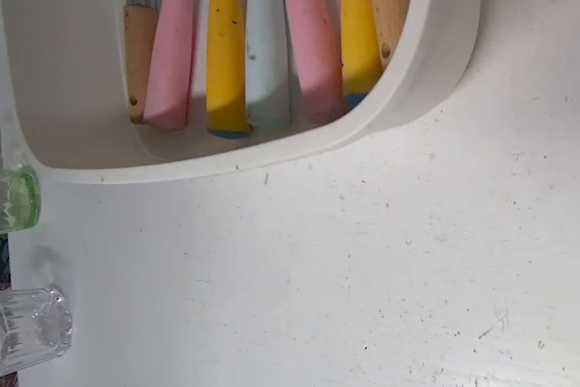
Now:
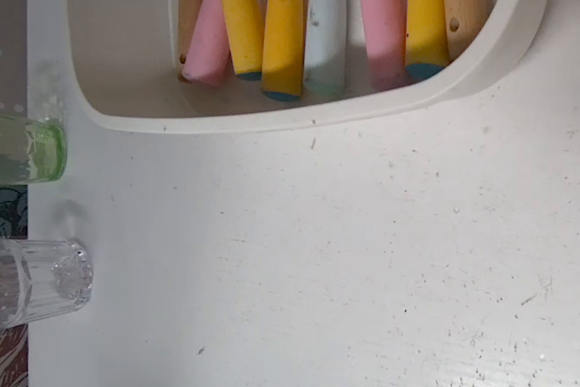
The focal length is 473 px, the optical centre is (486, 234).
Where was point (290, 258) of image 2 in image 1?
[252, 298]
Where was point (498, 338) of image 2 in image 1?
[458, 374]
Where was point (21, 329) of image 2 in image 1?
[13, 376]
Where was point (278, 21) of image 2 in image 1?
[219, 57]
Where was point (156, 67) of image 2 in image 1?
[110, 112]
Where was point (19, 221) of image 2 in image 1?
[4, 269]
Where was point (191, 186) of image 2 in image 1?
[156, 228]
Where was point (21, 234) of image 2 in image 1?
[5, 282]
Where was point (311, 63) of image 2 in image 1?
[252, 98]
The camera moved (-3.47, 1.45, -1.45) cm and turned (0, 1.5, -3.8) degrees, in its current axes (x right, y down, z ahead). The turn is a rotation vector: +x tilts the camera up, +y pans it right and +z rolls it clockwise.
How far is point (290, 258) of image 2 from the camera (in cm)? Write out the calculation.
In image 1: (252, 298)
Lens distortion: small
Corrected for the turn = (252, 298) rotated by (0, -1.5, 3.8) degrees = (233, 283)
Disparity in x = 233 - 290 = -57 px
Pixels from centre = 233 - 486 = -253 px
Depth = (focal length * move right - pixels from centre * move ahead) / disparity = (473 * (-3.47) - (-253) * (-1.45)) / (-57) = (-1641.31 - 366.85) / (-57) = -2008.16 / (-57) = 35.2 cm
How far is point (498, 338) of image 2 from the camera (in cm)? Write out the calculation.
In image 1: (458, 374)
Lens distortion: small, but non-square pixels can throw off triangulation
Estimated depth ≈ 27.9 cm
